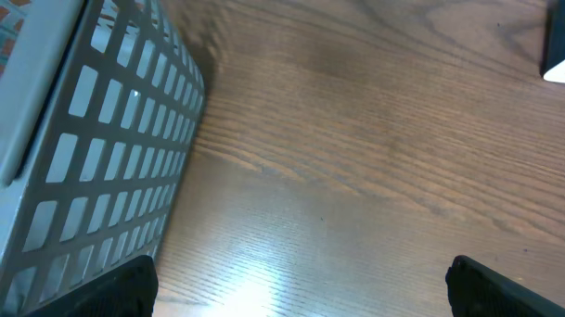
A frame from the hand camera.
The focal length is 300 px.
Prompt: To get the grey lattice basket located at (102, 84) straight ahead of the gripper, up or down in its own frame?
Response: up

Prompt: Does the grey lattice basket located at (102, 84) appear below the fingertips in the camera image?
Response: nope

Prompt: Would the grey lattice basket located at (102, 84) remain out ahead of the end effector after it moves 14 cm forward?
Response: nope

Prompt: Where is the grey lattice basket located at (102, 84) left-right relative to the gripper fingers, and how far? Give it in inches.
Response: left 4.4

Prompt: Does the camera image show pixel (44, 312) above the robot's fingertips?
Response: nope

